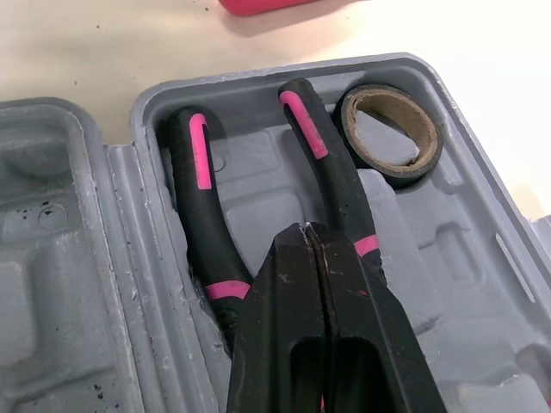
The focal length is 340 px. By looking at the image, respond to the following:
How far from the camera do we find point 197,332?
89 mm

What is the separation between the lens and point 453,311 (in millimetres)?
110

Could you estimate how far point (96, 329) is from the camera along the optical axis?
0.086 metres

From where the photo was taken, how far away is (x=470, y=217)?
0.125 m

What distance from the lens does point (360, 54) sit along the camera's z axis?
0.158 metres

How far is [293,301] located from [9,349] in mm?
75

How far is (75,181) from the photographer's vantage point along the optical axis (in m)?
0.092

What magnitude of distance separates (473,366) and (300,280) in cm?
7.6

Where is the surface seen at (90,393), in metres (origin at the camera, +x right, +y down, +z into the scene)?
(-0.046, 0.046, 0.082)

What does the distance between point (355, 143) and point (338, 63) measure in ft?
0.107

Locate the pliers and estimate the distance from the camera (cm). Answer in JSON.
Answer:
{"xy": [199, 215], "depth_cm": 9.8}

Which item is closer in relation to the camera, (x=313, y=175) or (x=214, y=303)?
(x=214, y=303)

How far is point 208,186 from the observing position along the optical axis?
0.337 feet

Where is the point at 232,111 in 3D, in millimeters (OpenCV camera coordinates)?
(-16, -34, 121)

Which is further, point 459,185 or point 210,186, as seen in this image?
point 459,185

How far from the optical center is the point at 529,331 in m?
0.114

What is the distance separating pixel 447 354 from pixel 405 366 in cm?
6.3

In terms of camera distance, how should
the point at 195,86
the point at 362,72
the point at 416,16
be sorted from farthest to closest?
the point at 416,16, the point at 362,72, the point at 195,86
